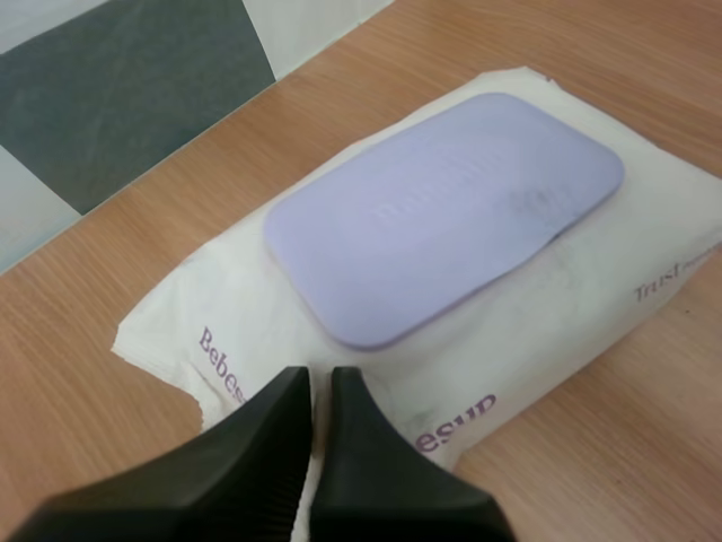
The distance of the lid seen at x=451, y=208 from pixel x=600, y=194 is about 4.7 centimeters.
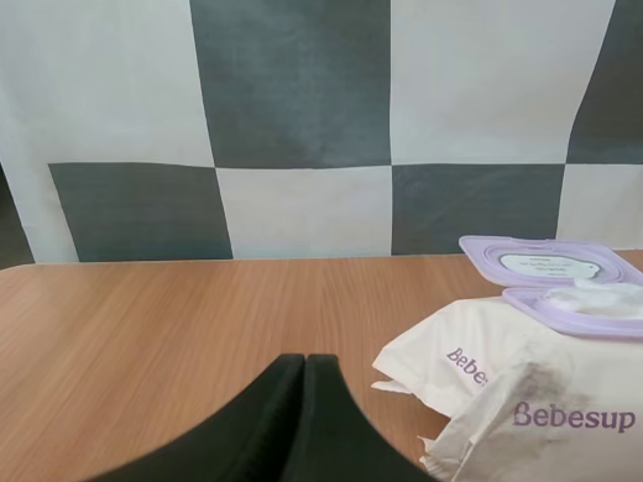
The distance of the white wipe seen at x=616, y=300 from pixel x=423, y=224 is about 21.9 centimeters.
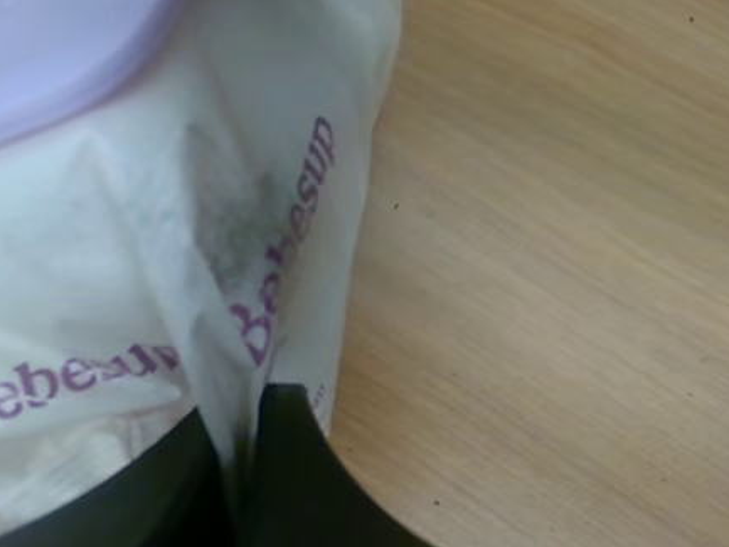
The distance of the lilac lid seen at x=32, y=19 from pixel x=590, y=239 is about 18.3 centimeters.
